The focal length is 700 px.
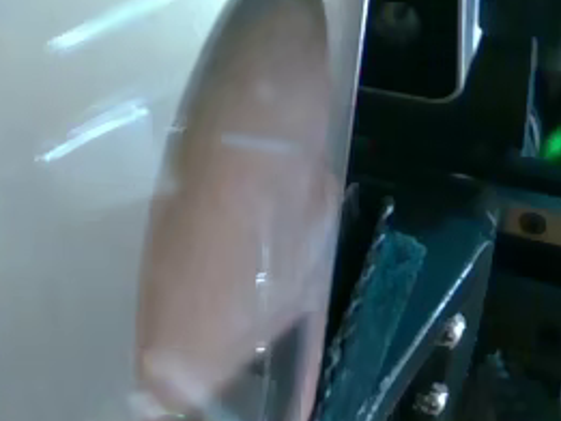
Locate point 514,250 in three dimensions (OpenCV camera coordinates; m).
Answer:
(0.052, 0.009, 0.157)

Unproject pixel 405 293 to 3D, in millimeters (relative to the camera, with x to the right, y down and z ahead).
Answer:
(23, 15, 128)

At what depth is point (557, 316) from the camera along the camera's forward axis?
16.1cm

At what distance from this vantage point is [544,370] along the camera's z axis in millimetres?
170

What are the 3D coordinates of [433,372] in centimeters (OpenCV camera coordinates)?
(3.2, 3.3, 14.8)

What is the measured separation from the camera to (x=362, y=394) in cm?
11.9

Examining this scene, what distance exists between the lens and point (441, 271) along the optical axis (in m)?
0.13

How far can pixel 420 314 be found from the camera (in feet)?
0.41

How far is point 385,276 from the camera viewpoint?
0.13 m

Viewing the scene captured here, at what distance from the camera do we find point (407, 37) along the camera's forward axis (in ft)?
0.40

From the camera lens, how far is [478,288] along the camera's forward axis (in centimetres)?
14.0

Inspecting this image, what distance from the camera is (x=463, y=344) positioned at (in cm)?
14.7
